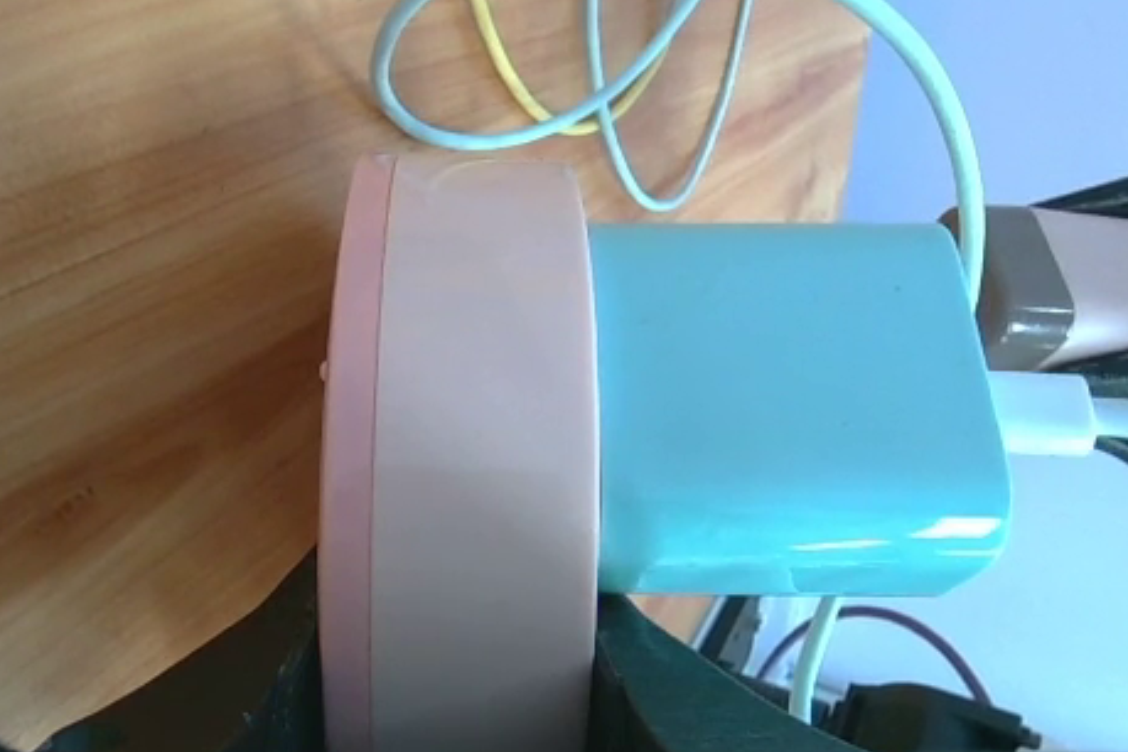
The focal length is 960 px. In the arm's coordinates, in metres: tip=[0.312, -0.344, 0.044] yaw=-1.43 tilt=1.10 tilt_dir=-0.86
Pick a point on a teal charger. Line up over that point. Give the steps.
Teal charger: at (802, 441)
Where the gripper would land: (272, 515)
Error right in the image: about -0.013 m, ignoring height (the point only appears right of the landing spot because of the viewpoint)
Error up in the image: about 0.036 m
Image right, in the arm's axes = (cos(yaw), sin(yaw)) = (cos(-1.43), sin(-1.43)) = (0.140, -0.990)
Image up, in the arm's axes = (-sin(yaw), cos(yaw)) = (0.990, 0.140)
Move = error right * image right + error up * image up = -0.013 * (0.140, -0.990) + 0.036 * (0.990, 0.140) = (0.034, 0.018) m
Goal = tip + move = (0.312, -0.344) + (0.034, 0.018) = (0.346, -0.326) m
Distance to move = sqrt(0.034^2 + 0.018^2) = 0.038 m
Lined up before moving (within 0.02 m)? 0.038 >= 0.02, so no
